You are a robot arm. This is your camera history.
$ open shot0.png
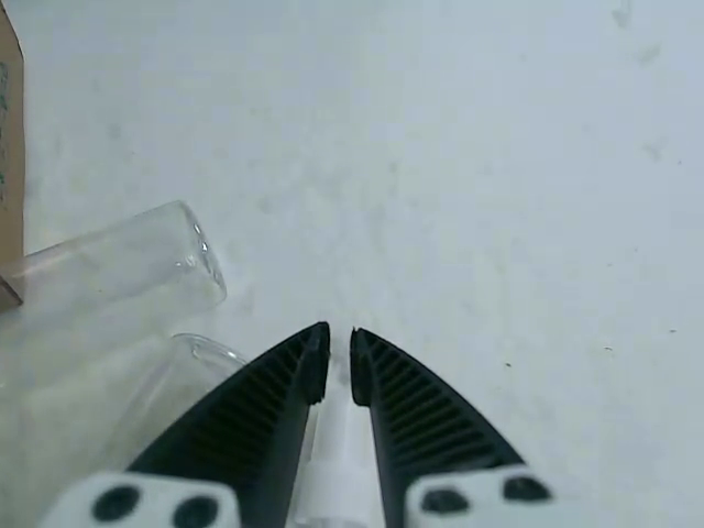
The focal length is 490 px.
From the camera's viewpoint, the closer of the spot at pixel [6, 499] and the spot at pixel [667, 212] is the spot at pixel [6, 499].
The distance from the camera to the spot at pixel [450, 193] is two hundred sixty-five millimetres.
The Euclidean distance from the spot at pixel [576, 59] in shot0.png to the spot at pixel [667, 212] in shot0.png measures one hundred thirty-nine millimetres.
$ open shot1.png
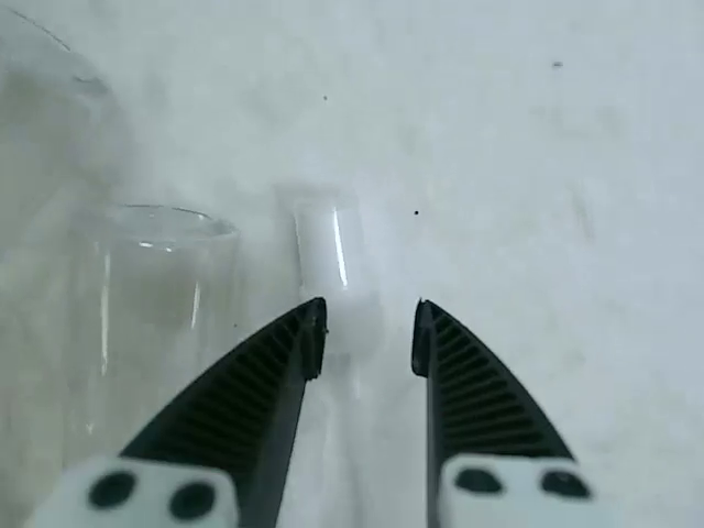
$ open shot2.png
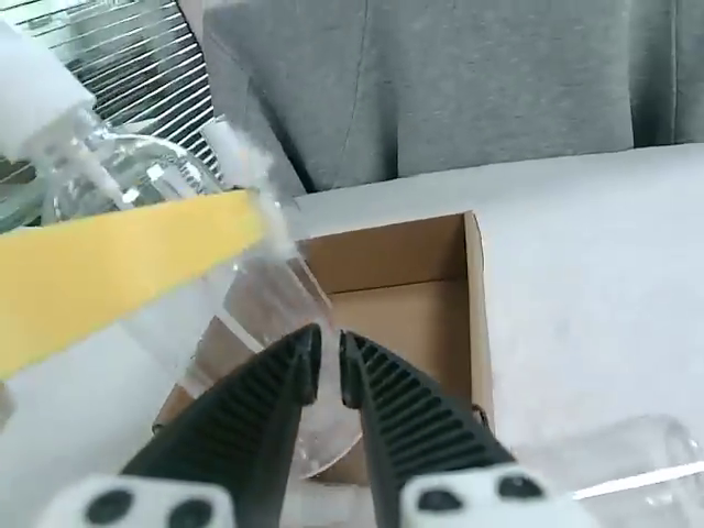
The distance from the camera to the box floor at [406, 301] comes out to three hundred fifty-five millimetres.
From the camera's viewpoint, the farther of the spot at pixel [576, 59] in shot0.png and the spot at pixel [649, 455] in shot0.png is the spot at pixel [576, 59] in shot0.png.
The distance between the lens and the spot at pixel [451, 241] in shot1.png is one hundred fifty-five millimetres.
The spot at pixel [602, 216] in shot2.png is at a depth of three hundred eighty-one millimetres.
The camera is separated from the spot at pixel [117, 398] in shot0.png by one hundred eighty-six millimetres.
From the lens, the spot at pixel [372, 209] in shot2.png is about five hundred millimetres away.
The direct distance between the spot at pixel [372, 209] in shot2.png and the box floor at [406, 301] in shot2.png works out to one hundred sixty-eight millimetres.
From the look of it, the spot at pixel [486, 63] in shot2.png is four hundred twenty-eight millimetres from the camera.
